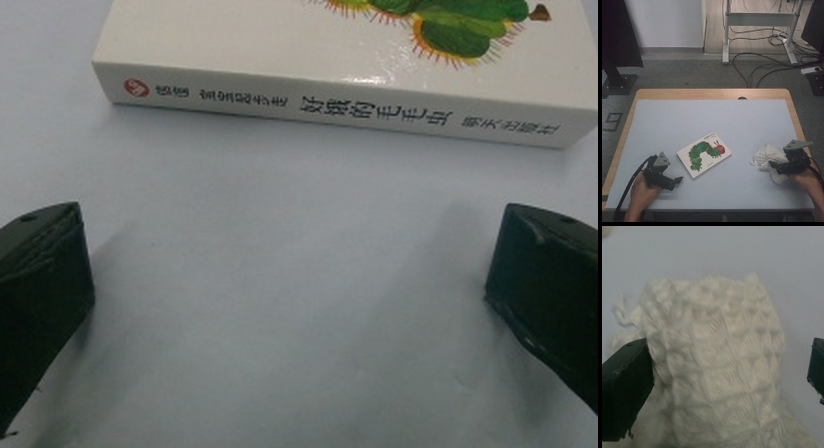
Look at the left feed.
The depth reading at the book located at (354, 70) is 10 cm.
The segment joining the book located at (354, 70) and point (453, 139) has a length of 4 cm.
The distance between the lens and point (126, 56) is 10 cm.
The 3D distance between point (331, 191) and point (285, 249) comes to 2 cm.
